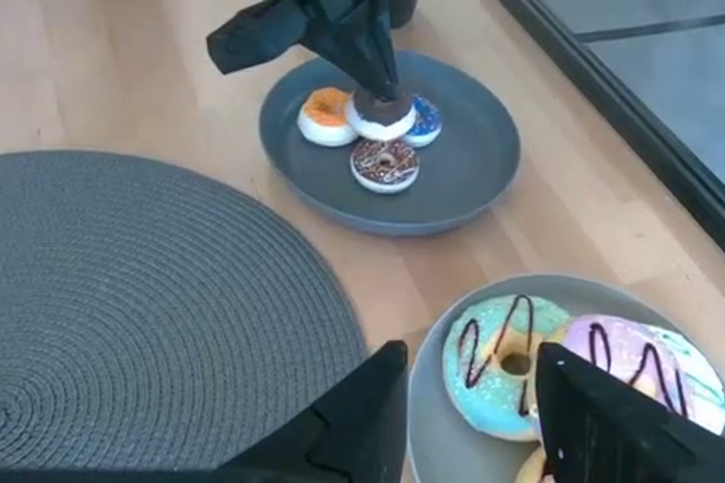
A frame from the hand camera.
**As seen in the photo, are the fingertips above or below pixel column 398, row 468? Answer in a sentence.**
In the photo, the fingertips are above pixel column 398, row 468.

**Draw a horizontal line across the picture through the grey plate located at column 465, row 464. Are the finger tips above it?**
Yes.

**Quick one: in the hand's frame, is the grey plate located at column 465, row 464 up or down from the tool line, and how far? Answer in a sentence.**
The up/down offset of the grey plate located at column 465, row 464 from the tool axis, in gripper coordinates, is 0.126 m down.

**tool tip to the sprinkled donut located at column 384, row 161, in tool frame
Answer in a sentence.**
The three-part move needed to put the fingertips on the sprinkled donut located at column 384, row 161 is 0.044 m to the left, 0.011 m up and 0.280 m forward.

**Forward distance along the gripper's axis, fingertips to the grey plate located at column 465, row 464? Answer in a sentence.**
To be level with the grey plate located at column 465, row 464, the gripper must still advance 0.127 m.

